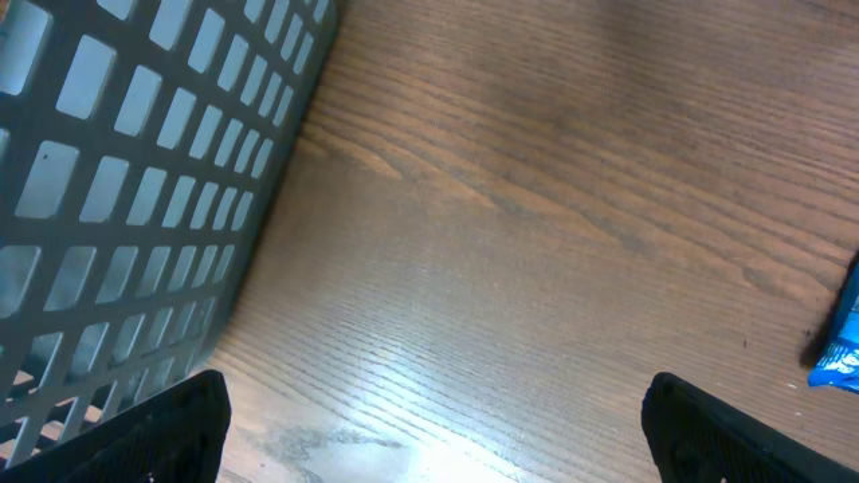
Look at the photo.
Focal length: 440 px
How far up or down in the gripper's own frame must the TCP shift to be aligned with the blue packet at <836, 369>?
Down: 116 mm
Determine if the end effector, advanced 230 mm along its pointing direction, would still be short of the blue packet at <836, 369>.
No
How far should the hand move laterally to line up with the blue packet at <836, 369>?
Right: 250 mm
